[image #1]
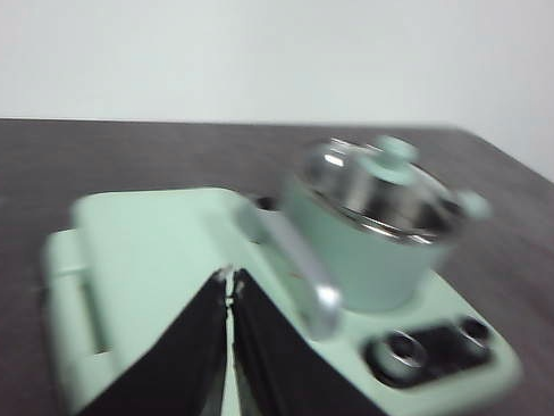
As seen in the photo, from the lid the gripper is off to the left.
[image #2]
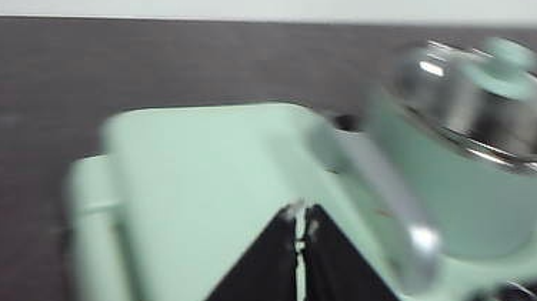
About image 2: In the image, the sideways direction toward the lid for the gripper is right.
